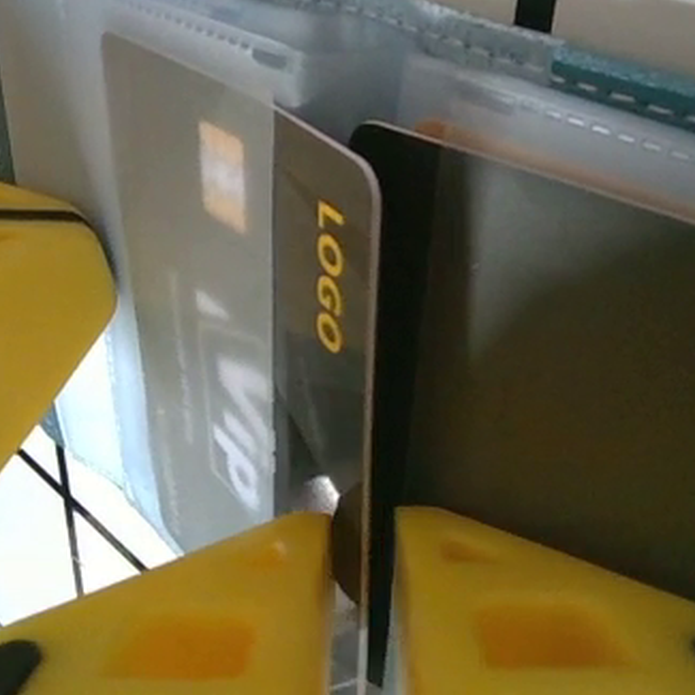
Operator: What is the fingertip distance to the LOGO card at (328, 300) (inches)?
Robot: 1.2 in
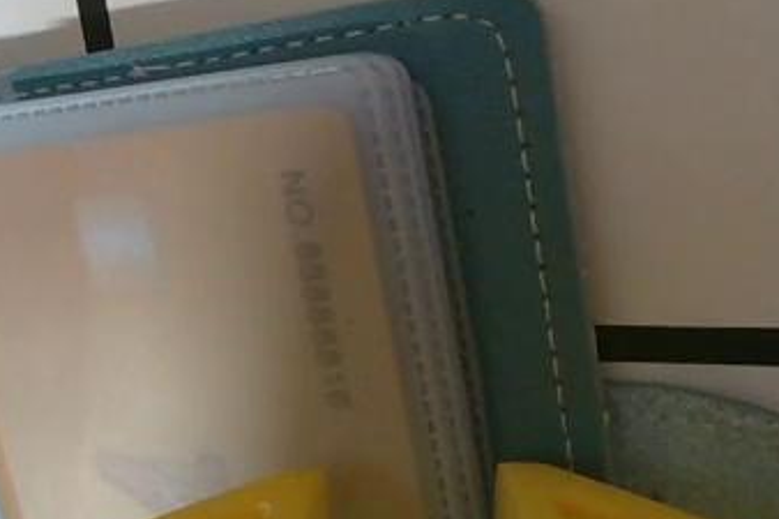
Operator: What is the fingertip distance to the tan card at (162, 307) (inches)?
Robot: 1.3 in
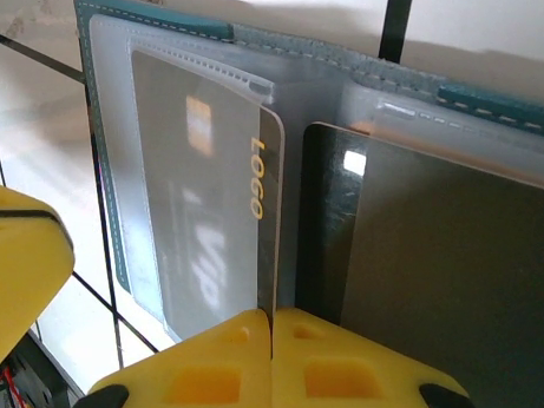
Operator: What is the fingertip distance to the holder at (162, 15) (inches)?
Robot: 2.8 in
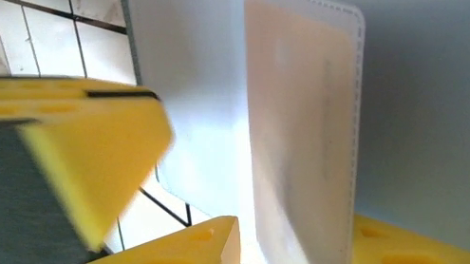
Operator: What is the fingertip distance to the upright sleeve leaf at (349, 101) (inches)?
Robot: 1.7 in
